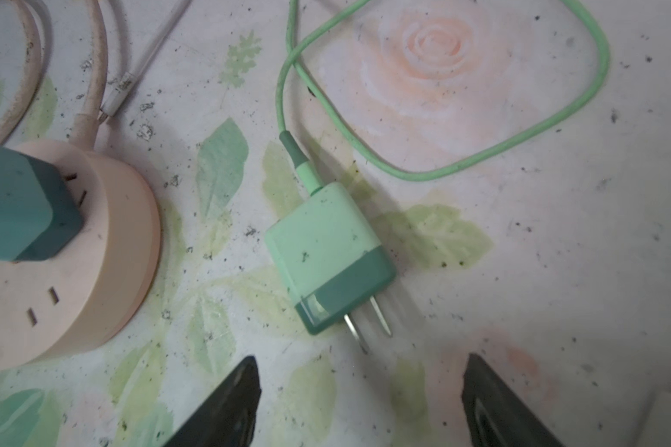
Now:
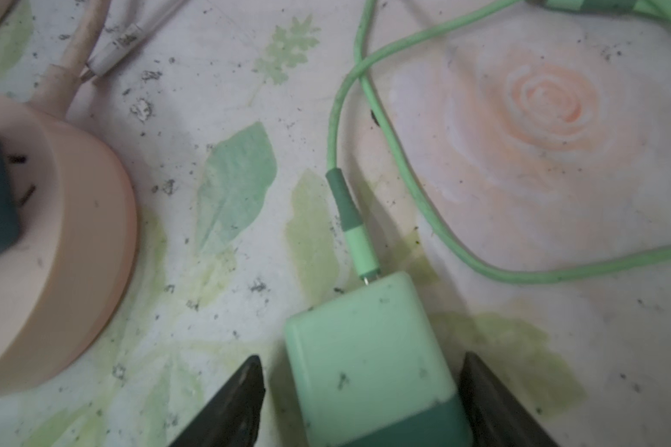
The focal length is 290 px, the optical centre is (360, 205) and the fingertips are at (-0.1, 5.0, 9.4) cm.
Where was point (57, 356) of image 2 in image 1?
[122, 308]
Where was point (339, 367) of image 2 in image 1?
[301, 249]
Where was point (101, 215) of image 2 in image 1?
[132, 204]
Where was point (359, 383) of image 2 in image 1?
[315, 255]
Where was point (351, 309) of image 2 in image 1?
[303, 212]
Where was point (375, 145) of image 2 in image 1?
[315, 111]
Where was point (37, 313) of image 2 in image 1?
[104, 270]
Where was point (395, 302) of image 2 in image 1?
[331, 199]
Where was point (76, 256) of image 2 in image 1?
[121, 232]
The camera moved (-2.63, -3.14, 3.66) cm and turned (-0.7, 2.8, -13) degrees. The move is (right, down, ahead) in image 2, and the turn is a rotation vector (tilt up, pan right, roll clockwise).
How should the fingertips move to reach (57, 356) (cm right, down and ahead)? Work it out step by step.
In image 1: (122, 308)
Lens distortion: small
With the camera's turn undone = (122, 308) rotated by (0.7, -2.8, 13) degrees = (80, 249)
Disparity in y = 249 − 356 = -107 px
Pixels from centre = 249 − 205 = 44 px
Depth = (focal length × move down − pixels from centre × move ahead) ÷ disparity = (290 × (-3.14) − 44 × 3.66) ÷ (-107) = (-910.6 − 161.04) ÷ (-107) = -1071.64 ÷ (-107) = 10.0 cm
Right of the camera ≈ -10.5 cm
Down from the camera ≈ 4.9 cm
Offset = (right, down, depth) − fingertips = (-10.5, 4.9, 10.0) − (-0.1, 5.0, 9.4) = (-10.4, -0.1, 0.6) cm
Is that point where the fingertips would close? no
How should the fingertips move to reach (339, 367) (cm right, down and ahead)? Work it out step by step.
In image 1: (301, 249)
Lens distortion: small
With the camera's turn undone = (301, 249) rotated by (0.7, -2.8, 13) degrees = (278, 230)
Disparity in y = 230 − 367 = -137 px
Pixels from centre = 230 − 205 = 25 px
Depth = (focal length × move down − pixels from centre × move ahead) ÷ disparity = (290 × (-3.14) − 25 × 3.66) ÷ (-137) = (-910.6 − 91.5) ÷ (-137) = -1002.1 ÷ (-137) = 7.3 cm
Right of the camera ≈ -0.5 cm
Down from the camera ≈ 3.8 cm
Offset = (right, down, depth) − fingertips = (-0.5, 3.8, 7.3) − (-0.1, 5.0, 9.4) = (-0.4, -1.2, -2.1) cm
Is that point where the fingertips would close? no
